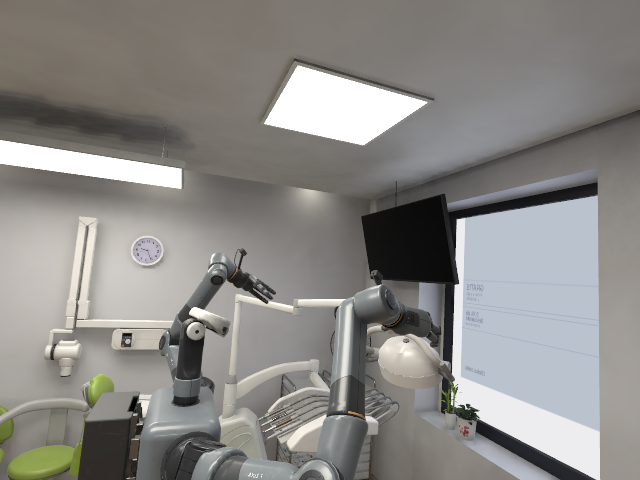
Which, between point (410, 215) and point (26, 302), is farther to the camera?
point (26, 302)

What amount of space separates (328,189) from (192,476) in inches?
103.63

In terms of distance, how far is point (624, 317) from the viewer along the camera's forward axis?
1424 mm

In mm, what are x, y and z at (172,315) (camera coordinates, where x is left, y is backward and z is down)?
(1153, -2808, 590)

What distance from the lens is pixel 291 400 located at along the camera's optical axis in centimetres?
193.0

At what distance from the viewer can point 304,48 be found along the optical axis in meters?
1.200

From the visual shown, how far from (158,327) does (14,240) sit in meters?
1.133

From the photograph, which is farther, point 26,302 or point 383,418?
point 383,418

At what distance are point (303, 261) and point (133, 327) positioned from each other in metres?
1.425

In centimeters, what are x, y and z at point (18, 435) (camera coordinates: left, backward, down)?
(202.9, -241.7, 131.6)

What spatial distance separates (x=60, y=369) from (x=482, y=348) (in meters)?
2.905

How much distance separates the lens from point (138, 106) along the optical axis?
5.684 ft

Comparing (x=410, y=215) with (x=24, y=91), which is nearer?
(x=24, y=91)

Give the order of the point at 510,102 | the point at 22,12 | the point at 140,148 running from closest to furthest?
the point at 22,12, the point at 510,102, the point at 140,148

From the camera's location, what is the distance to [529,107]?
4.878 feet

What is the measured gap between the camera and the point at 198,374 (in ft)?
3.011

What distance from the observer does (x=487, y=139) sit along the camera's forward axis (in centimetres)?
183.8

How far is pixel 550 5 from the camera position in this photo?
94.9 cm

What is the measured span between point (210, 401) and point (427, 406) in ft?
7.020

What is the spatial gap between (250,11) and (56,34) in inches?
28.02

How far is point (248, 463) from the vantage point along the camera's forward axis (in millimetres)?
648

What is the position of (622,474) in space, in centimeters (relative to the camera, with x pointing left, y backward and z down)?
(-116.1, -137.8, 90.0)

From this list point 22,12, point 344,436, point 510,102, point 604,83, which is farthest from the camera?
point 510,102
